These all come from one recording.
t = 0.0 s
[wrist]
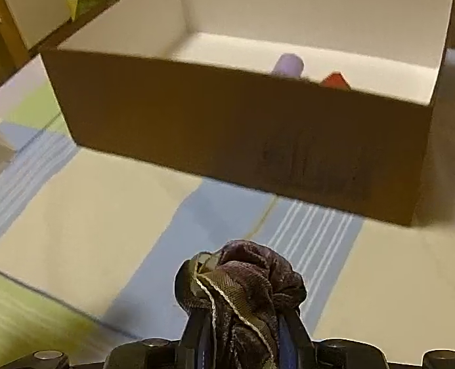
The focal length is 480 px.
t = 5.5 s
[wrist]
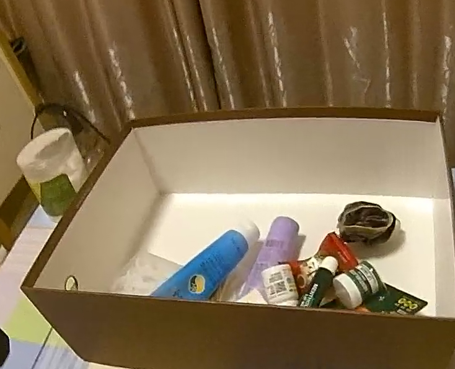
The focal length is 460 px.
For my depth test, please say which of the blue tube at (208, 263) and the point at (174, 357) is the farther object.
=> The blue tube at (208, 263) is further away.
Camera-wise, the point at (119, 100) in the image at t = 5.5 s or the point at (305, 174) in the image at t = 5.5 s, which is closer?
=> Should be the point at (305, 174) in the image at t = 5.5 s.
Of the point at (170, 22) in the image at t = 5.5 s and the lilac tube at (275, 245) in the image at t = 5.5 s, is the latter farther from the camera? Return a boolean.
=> False
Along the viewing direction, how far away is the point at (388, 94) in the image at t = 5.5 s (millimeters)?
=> Approximately 1394 mm.
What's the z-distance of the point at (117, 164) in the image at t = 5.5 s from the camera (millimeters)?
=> The camera is 505 mm from the point at (117, 164) in the image at t = 5.5 s.
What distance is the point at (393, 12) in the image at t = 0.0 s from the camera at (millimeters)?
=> Around 487 mm.
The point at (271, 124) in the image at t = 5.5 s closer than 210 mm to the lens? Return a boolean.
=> False
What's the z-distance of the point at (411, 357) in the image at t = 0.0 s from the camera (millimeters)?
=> Estimated at 287 mm.
